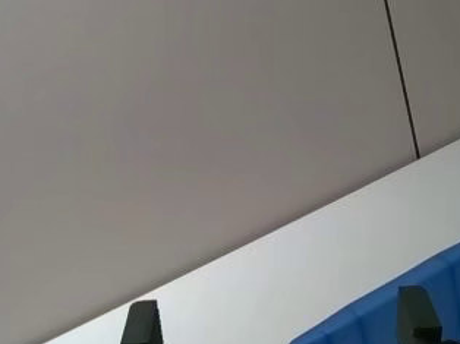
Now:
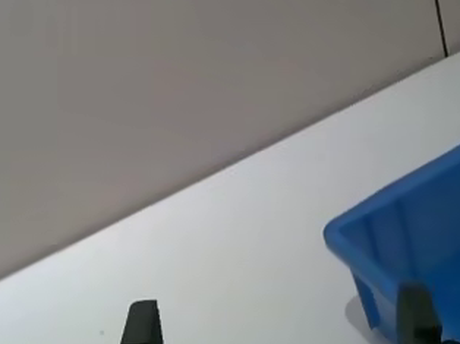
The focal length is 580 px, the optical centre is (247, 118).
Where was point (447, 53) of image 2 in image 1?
[419, 155]
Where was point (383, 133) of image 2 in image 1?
[354, 238]
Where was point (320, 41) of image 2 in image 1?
[294, 144]
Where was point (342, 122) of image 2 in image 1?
[315, 223]
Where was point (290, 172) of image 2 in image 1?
[262, 275]
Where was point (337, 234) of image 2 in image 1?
out of view
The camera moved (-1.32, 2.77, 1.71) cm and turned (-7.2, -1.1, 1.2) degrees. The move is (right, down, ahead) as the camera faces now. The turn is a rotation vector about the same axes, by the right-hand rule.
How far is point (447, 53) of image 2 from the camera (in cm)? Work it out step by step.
Match in image 1: (419, 155)
Lens distortion: small
Corrected for the turn = (419, 155) rotated by (7.2, 1.1, -1.2) degrees = (431, 78)
Shift in y = 78 − 53 = 25 px
Pixels from centre = 78 − 118 = -40 px
Depth = (focal length × move down − pixels from centre × move ahead) ÷ shift = (580 × 2.77 − (-40) × 1.71) ÷ 25 = (1606.6 − (-68.4)) ÷ 25 = 1675 ÷ 25 = 67.0 cm
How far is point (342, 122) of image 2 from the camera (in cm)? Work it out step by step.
Match in image 1: (315, 223)
Lens distortion: small
Corrected for the turn = (315, 223) rotated by (7.2, 1.1, -1.2) degrees = (327, 148)
Shift in y = 148 − 122 = 26 px
Pixels from centre = 148 − 118 = 30 px
Depth = (focal length × move down − pixels from centre × move ahead) ÷ shift = (580 × 2.77 − 30 × 1.71) ÷ 26 = (1606.6 − 51.3) ÷ 26 = 1555.3 ÷ 26 = 59.8 cm
